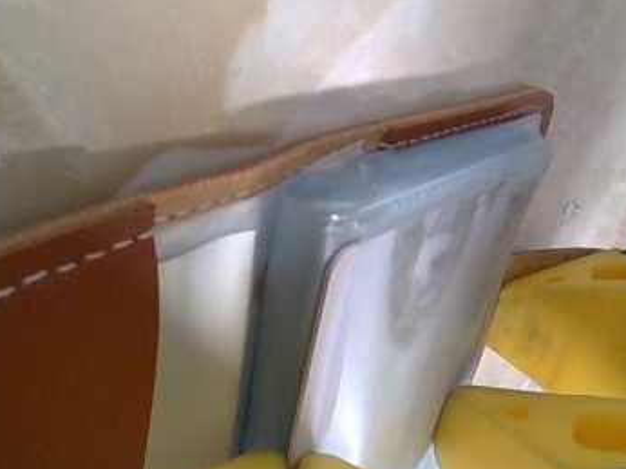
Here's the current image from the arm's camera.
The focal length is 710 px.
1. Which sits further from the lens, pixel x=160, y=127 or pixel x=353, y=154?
Pixel x=353, y=154, I'd say.
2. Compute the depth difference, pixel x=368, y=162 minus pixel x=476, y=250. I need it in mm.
-26 mm, approximately.
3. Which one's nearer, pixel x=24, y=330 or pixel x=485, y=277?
Should be pixel x=24, y=330.
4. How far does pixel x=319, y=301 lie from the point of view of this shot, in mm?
Maybe 82 mm.
